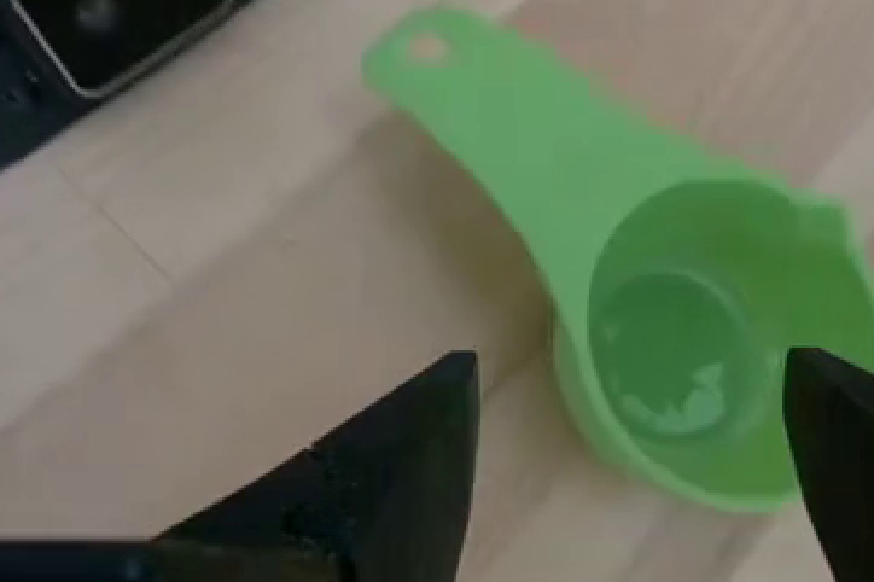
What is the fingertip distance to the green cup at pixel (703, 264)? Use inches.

About 3.8 in.

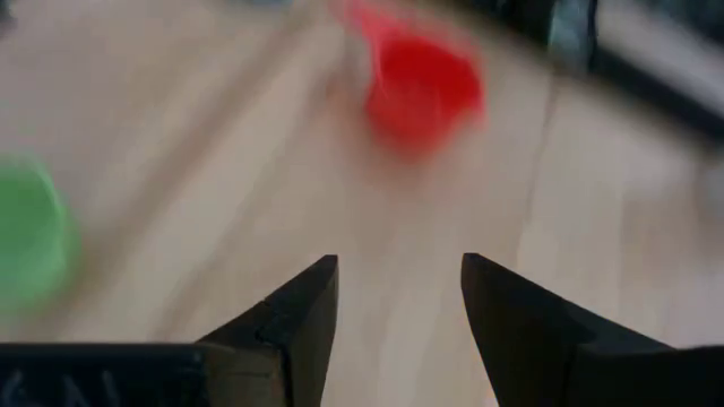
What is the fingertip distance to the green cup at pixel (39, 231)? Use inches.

About 8.3 in.

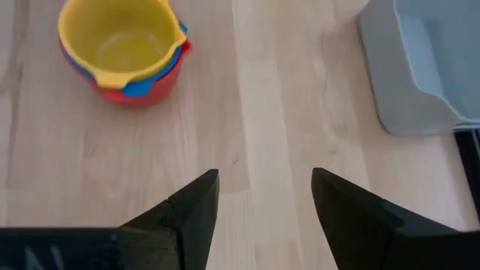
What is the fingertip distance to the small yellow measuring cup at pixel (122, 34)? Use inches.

About 7.2 in.

